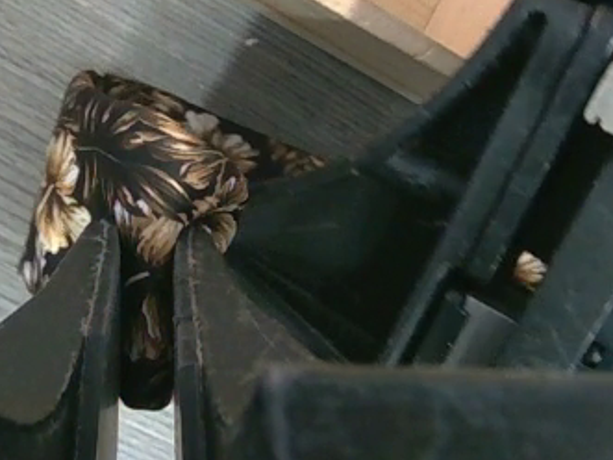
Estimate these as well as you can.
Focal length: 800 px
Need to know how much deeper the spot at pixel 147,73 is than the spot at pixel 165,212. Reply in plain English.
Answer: That's about 62 mm.
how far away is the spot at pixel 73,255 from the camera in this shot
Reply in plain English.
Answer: Looks like 125 mm.
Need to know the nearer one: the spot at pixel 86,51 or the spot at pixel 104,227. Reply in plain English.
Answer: The spot at pixel 104,227 is the nearer one.
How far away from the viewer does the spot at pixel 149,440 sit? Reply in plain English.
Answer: About 240 mm.
